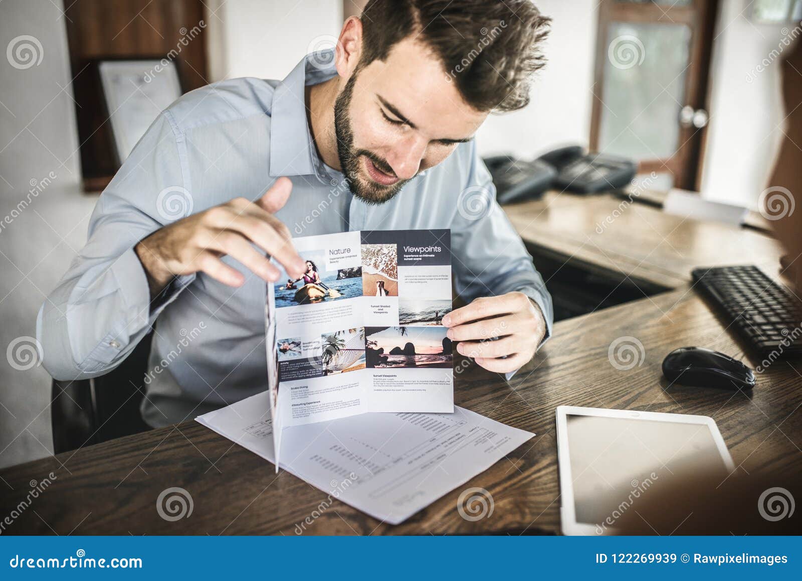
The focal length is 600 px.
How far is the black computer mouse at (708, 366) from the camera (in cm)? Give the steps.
Edge pixels: (661, 365), (755, 377)
Physical span ~ 16.5 cm
Span in the image = sqrt((755 - 661)**2 + (377 - 365)**2) = 95 px
Distance = focal length * physical span / span in the image = 600 * 16.5 / 95 = 104.2 cm
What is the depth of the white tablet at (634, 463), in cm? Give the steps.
Edge pixels: (558, 469), (734, 469)
Physical span ~ 25.2 cm
Span in the image = 734 - 558 = 176 px
Distance = focal length * physical span / span in the image = 600 * 25.2 / 176 = 85.9 cm
